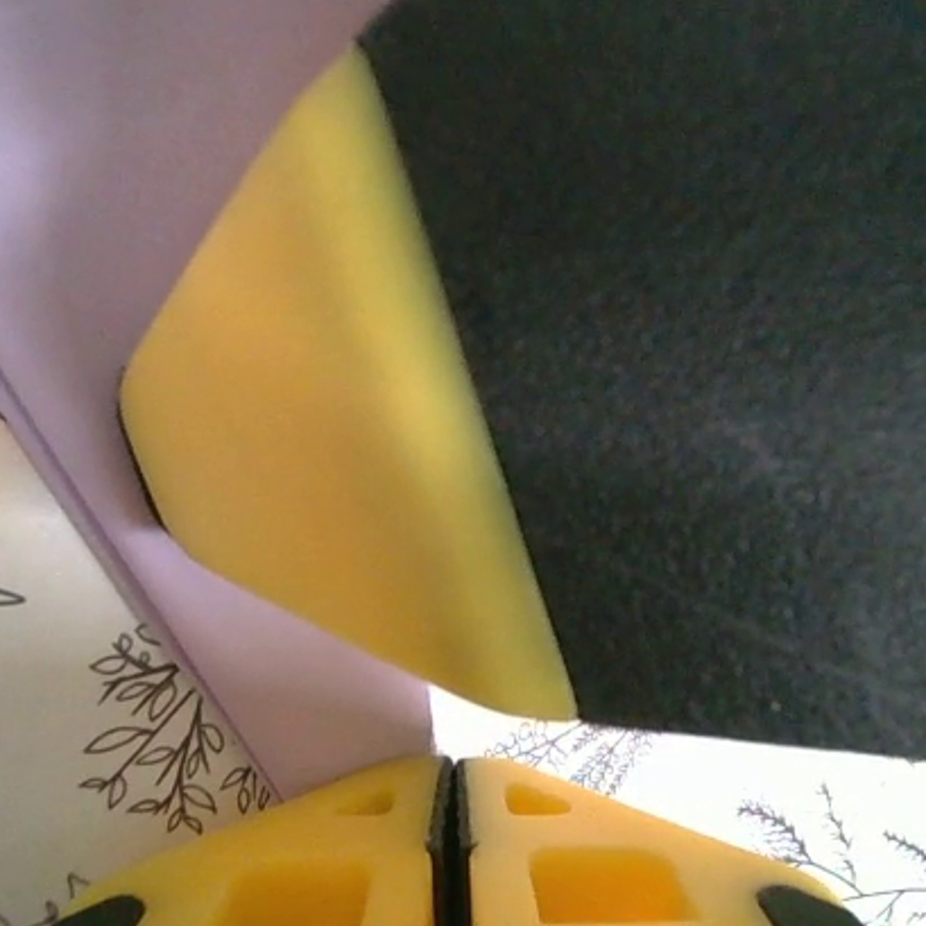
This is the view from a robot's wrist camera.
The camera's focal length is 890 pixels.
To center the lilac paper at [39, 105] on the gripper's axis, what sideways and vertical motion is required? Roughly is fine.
Left: 33 millimetres, up: 68 millimetres
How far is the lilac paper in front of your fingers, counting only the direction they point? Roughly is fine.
7 millimetres
